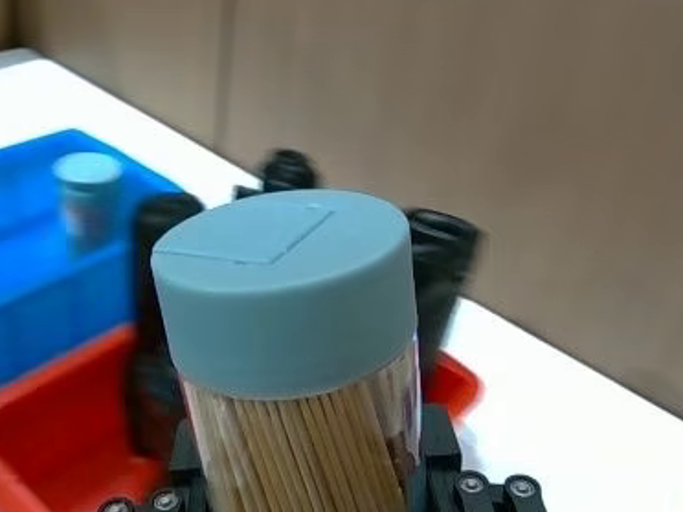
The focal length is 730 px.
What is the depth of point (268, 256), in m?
0.121
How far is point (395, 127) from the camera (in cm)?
60.8
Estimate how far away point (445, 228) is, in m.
0.382
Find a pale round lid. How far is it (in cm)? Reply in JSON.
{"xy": [287, 294], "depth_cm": 11.0}
